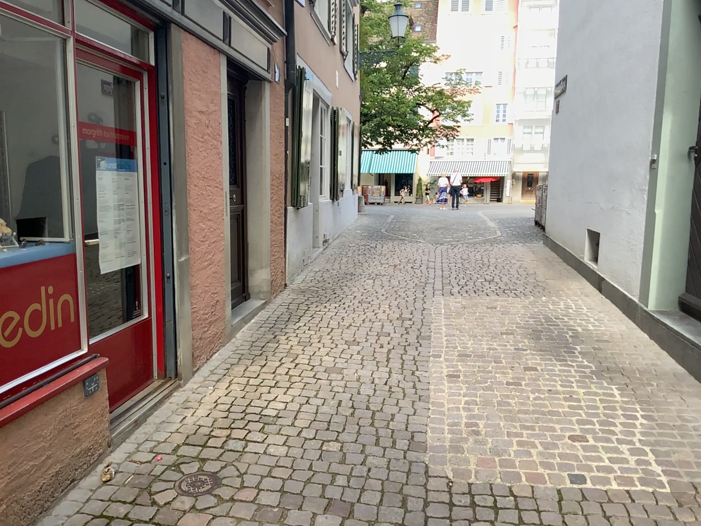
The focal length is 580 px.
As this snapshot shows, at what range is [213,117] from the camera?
12.8ft

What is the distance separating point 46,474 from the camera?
7.51 feet

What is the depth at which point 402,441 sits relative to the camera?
2971mm

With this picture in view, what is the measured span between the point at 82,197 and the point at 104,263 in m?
0.38

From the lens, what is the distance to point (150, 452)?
2762mm

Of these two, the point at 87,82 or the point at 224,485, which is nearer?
the point at 224,485

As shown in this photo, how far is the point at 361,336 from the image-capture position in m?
4.59

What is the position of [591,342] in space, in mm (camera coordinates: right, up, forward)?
(1900, -609, 4484)

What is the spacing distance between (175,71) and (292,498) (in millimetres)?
2445

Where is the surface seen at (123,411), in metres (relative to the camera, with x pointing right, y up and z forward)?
(-1.18, -0.79, 3.11)

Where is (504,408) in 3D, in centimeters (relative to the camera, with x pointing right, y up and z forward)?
(91, -83, 333)

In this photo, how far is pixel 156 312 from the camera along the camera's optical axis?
3.48 meters

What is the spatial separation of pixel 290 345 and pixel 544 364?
1.82 m

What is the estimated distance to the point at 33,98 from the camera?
11.3ft

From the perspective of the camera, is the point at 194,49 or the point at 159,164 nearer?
the point at 159,164

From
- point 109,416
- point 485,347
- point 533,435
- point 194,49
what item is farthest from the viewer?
point 485,347

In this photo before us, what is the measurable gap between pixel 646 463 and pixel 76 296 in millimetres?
2751

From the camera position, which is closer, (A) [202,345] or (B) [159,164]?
(B) [159,164]

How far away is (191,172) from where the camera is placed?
3678 millimetres

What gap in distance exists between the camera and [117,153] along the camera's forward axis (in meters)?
3.06

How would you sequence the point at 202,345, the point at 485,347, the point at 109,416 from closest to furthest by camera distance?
the point at 109,416 < the point at 202,345 < the point at 485,347

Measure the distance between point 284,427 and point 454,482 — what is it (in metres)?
0.94

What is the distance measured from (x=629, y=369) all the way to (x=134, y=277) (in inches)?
128
